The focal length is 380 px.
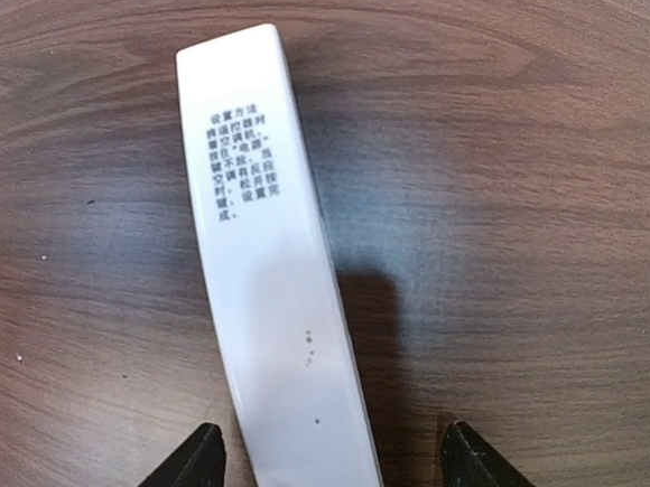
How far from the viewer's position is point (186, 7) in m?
0.121

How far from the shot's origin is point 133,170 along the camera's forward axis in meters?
0.114

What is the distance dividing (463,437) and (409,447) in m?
0.024

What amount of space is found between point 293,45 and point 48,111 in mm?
104

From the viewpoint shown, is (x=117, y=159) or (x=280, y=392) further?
(x=117, y=159)

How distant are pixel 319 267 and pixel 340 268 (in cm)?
2.6

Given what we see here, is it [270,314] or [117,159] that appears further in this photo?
[117,159]

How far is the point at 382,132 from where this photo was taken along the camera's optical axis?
4.31 inches

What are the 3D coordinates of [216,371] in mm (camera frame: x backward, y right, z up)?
(-105, -32, -38)

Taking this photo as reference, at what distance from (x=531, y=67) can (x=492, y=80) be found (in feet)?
0.059

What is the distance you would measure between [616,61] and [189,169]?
6.24 inches

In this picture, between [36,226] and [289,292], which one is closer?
[289,292]

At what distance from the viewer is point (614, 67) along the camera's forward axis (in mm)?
107

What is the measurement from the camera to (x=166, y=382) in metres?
0.106

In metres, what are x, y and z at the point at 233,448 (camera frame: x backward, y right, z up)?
(-0.102, -0.028, -0.062)

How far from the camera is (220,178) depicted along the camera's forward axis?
0.276ft

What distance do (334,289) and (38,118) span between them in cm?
14.2

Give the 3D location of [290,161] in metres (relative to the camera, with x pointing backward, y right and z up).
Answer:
(-0.083, -0.008, 0.018)

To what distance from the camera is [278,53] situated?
8.7 centimetres

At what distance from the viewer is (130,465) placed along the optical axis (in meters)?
0.103

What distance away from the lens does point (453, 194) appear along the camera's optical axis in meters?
0.106
